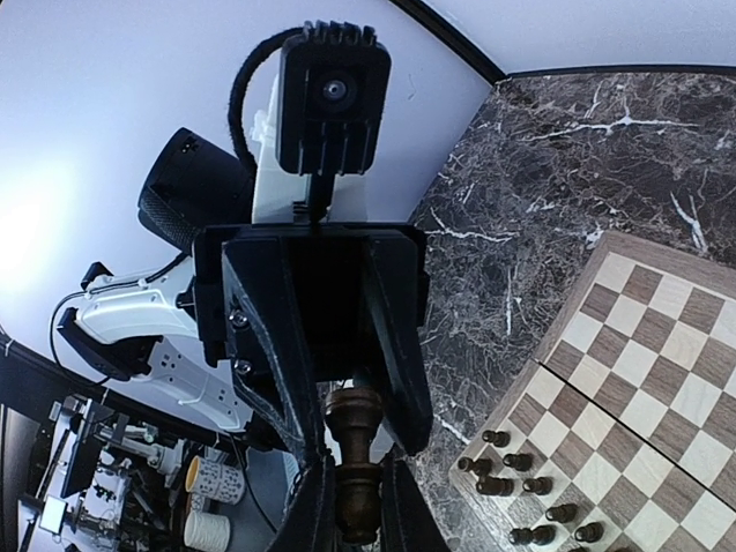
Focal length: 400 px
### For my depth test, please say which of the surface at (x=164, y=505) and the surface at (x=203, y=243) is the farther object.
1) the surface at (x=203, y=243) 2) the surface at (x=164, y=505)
2)

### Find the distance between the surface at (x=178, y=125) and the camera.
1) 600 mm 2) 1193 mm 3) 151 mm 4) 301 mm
1)

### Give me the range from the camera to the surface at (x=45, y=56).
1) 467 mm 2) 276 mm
1)

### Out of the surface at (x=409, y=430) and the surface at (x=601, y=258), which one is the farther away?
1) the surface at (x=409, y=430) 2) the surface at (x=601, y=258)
2)

